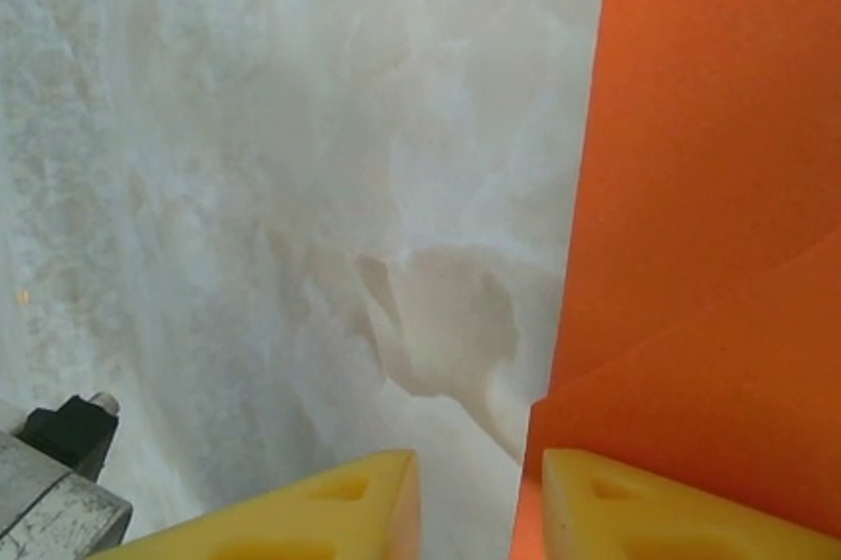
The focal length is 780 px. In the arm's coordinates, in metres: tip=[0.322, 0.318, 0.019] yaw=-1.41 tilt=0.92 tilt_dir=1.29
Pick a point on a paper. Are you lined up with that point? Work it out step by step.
Paper: at (836, 204)
Spot straight below the gripper: (554, 457)
Offset right in the image ≈ 0.038 m
Offset up in the image ≈ 0.037 m
Image right, in the arm's axes = (cos(yaw), sin(yaw)) = (cos(-1.41), sin(-1.41)) = (0.160, -0.987)
Image up, in the arm's axes = (-sin(yaw), cos(yaw)) = (0.987, 0.160)
Move = offset right × image right + offset up × image up = 0.038 × (0.160, -0.987) + 0.037 × (0.987, 0.160) = (0.043, -0.032) m
New position = tip + move = (0.322, 0.318) + (0.043, -0.032) = (0.365, 0.286) m
Length of the move = √(0.043² + (-0.032)²) = 0.054 m
Lined up (within 0.02 m)? 0.054 ≥ 0.02, so no
